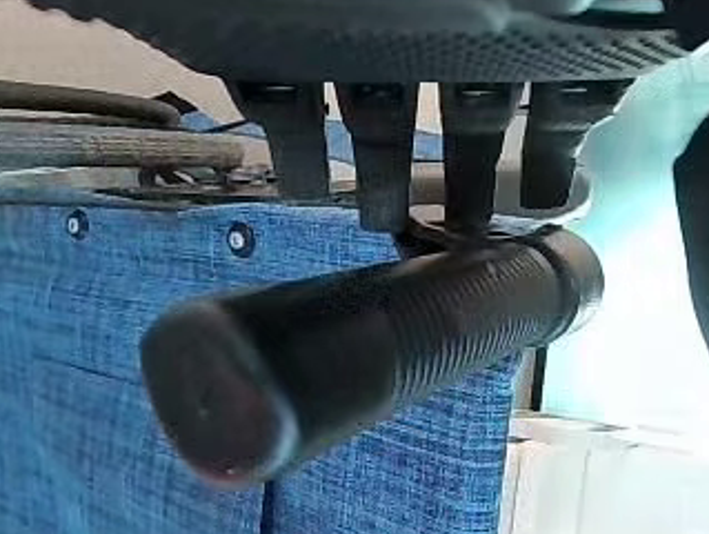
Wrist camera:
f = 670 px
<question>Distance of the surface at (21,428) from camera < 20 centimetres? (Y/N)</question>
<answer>N</answer>
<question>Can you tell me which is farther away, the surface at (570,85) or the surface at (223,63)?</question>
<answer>the surface at (570,85)</answer>
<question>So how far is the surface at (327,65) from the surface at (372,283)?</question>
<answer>4.2 centimetres</answer>
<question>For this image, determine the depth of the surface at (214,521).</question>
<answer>29.7 centimetres</answer>
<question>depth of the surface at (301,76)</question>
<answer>8.4 centimetres</answer>
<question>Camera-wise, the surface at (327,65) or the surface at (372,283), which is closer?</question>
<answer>the surface at (327,65)</answer>
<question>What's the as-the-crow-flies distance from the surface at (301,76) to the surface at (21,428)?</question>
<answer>36.1 centimetres</answer>
